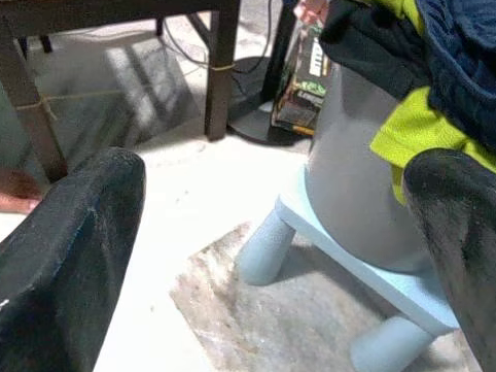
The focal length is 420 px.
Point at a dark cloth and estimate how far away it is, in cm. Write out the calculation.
Pixel: (363, 37)
Edge pixels: (362, 74), (395, 17)
Size in the image = √((395 - 362)² + (74 - 17)²) = 66 px
True size ≈ 4.8 cm
Depth = focal length · true size / size in the image = 420 · 4.8 / 66 = 30.5 cm
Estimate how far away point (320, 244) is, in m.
0.591
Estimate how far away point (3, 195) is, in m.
0.838
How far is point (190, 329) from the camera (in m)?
0.745
